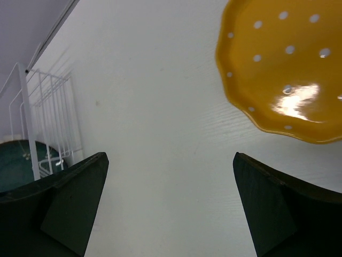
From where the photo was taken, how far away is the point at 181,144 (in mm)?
314

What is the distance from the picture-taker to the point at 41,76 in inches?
26.91

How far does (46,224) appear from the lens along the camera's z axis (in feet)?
0.26

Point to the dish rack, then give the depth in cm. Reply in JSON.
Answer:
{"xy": [51, 118], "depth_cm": 64.0}

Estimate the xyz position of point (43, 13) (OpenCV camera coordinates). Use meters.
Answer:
(-0.342, -0.311, 0.569)

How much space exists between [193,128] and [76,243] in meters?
0.22

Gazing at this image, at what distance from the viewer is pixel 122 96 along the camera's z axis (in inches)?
15.87

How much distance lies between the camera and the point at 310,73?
0.20 m

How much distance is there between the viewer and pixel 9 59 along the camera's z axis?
2.410ft

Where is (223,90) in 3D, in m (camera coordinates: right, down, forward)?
(0.064, -0.043, 0.243)

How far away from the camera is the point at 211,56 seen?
27.3cm

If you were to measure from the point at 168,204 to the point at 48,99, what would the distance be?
533 millimetres

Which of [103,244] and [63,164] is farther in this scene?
[63,164]

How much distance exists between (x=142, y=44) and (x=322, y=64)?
0.26 m

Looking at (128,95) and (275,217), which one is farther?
(128,95)

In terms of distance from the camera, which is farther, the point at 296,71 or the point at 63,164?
the point at 63,164

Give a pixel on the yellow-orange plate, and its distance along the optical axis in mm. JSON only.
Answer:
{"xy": [278, 70], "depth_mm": 215}

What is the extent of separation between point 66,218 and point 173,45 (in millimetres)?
279

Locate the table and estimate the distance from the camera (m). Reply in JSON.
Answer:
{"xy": [160, 107], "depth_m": 0.338}

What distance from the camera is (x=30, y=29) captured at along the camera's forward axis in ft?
2.03
